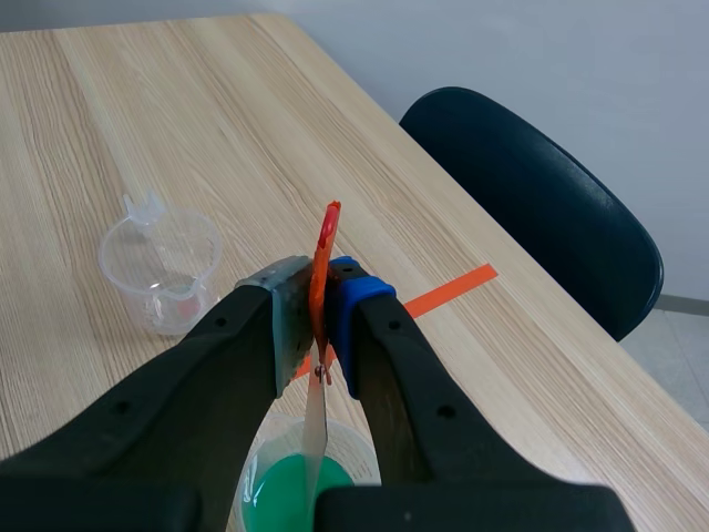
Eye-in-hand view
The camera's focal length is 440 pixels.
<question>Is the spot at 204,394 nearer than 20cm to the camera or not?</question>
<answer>yes</answer>
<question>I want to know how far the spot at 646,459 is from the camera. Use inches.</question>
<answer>around 16.0in</answer>
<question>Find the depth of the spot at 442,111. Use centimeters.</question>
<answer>around 63.8cm</answer>
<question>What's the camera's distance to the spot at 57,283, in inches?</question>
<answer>around 15.9in</answer>
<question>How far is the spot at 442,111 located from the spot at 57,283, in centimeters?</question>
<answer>around 52.9cm</answer>
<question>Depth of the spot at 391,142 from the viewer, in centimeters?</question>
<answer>around 63.5cm</answer>
